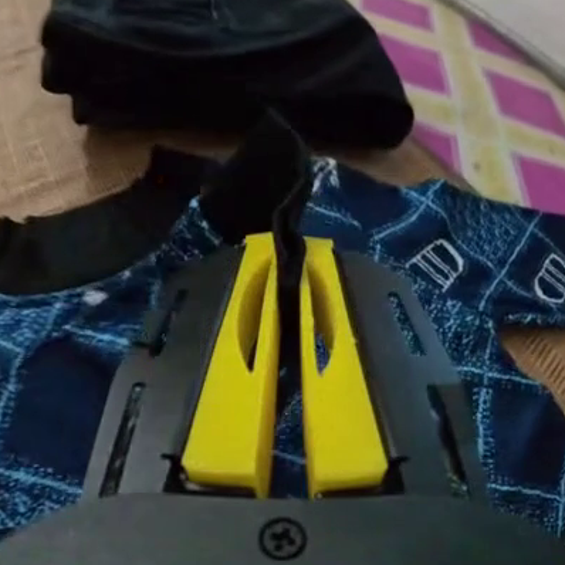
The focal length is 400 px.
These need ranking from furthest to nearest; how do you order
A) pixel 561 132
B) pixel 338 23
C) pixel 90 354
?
pixel 561 132
pixel 338 23
pixel 90 354

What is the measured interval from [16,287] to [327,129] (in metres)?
0.351

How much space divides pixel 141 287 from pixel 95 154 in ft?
0.585

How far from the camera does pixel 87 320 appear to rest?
297 mm

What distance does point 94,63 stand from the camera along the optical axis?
330 millimetres

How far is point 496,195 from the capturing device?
47.4 centimetres

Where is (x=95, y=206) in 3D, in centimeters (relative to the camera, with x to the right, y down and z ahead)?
(-17.5, -6.7, 34.6)

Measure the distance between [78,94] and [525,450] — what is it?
1.771 feet

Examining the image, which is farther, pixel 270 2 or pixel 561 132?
pixel 561 132

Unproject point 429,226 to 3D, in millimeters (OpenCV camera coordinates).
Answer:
(152, -56, 394)

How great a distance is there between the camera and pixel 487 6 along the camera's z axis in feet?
2.703

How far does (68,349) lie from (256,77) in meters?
0.311

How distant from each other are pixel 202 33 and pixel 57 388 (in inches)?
13.83

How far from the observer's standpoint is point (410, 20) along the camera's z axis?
0.748 m

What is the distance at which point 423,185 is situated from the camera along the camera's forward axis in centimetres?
41.7

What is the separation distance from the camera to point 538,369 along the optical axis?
1.127ft

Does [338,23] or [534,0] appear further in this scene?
[534,0]

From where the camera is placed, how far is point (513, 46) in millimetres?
783

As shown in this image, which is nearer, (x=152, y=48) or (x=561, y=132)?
(x=152, y=48)

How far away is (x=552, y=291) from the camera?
0.384 m

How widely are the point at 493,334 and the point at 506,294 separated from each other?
0.204ft

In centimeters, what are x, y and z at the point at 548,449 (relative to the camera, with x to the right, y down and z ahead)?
(23.0, 15.3, 29.2)

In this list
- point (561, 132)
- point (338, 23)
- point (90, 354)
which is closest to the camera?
point (90, 354)
